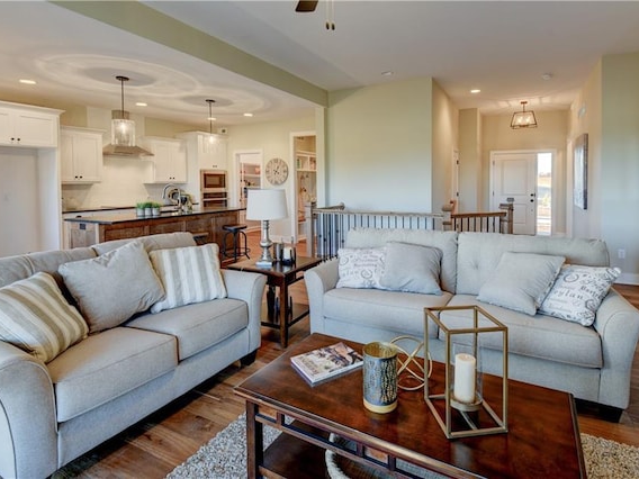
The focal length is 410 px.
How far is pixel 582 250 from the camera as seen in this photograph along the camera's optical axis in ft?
8.67

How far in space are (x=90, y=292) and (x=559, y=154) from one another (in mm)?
9222

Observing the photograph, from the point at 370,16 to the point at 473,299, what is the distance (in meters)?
2.69

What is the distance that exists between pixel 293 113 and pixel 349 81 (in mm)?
1933

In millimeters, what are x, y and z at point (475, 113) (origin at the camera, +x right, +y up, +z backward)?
(3167, 2574, -8274)

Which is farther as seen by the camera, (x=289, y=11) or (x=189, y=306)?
(x=289, y=11)

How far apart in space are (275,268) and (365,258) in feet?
2.32

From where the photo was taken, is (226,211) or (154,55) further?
(226,211)

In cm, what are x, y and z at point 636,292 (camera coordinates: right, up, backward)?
(357, -60, -459)

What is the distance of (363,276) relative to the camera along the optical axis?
3.03 m

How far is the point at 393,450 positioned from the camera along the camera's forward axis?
4.06ft

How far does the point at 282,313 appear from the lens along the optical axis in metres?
3.05

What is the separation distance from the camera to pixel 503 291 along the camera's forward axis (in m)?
2.45

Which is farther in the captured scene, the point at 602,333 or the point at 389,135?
the point at 389,135

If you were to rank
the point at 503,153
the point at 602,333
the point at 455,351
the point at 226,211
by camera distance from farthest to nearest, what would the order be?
the point at 503,153
the point at 226,211
the point at 602,333
the point at 455,351

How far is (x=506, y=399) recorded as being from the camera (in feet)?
4.28

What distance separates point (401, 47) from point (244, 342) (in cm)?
365

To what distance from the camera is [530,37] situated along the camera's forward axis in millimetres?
4295

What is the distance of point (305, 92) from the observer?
593cm

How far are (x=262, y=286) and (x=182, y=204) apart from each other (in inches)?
162

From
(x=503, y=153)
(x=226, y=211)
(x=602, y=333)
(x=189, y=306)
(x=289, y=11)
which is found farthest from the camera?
(x=503, y=153)

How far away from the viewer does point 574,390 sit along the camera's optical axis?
84.9 inches

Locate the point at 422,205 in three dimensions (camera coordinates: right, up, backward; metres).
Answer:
(1.52, 0.51, -6.02)
